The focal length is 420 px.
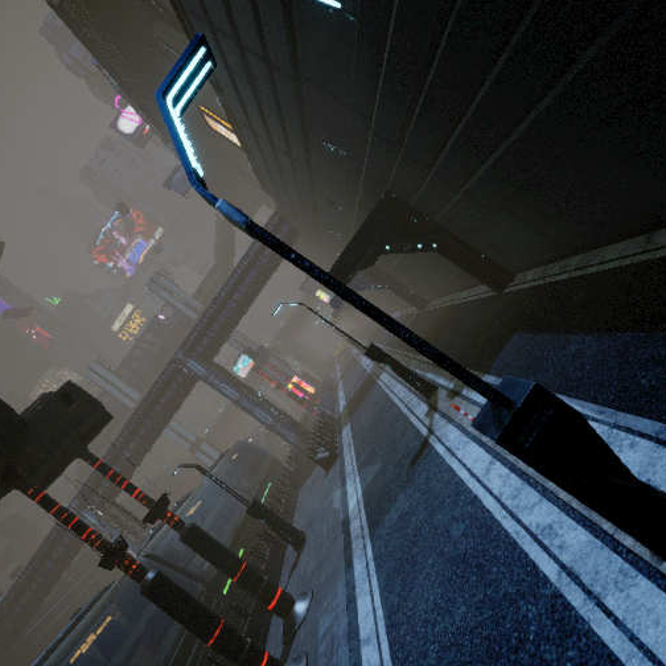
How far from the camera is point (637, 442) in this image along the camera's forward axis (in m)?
5.29

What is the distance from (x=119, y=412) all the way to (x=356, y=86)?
184 ft

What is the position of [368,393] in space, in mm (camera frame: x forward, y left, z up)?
(24961, -1993, -3473)

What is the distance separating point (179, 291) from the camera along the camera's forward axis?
5374 cm

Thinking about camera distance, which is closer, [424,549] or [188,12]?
[424,549]

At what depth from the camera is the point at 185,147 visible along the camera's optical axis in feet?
9.33

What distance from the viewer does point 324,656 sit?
9.06 metres

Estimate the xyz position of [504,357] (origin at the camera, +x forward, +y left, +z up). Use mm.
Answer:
(10443, -4099, -572)

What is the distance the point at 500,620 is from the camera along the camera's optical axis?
5.46 metres

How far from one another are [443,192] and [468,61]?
15.8 feet

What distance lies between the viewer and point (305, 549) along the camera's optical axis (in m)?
15.6

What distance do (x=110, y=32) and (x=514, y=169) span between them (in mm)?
24684

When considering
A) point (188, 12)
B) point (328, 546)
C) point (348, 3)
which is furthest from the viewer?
point (328, 546)

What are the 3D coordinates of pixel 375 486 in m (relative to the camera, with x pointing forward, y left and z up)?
(12.96, -1.26, -4.60)

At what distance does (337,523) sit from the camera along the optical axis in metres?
14.1

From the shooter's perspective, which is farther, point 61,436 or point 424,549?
point 61,436

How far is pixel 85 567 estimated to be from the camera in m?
43.0

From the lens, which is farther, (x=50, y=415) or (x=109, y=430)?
(x=109, y=430)

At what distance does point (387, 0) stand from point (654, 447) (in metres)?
7.54

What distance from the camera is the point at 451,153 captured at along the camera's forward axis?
9.49 meters

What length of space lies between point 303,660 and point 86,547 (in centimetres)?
4766

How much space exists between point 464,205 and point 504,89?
4661mm

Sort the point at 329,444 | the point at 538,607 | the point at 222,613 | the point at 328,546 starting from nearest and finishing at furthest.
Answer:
the point at 538,607
the point at 328,546
the point at 222,613
the point at 329,444
